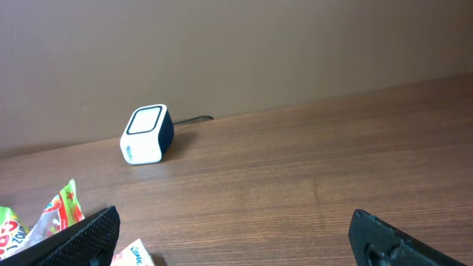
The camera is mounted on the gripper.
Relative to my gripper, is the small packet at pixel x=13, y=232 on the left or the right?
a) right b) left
b)
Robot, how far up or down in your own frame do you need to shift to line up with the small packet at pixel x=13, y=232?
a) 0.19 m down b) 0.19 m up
a)
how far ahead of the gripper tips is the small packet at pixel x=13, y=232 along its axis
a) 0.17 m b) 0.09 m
a)
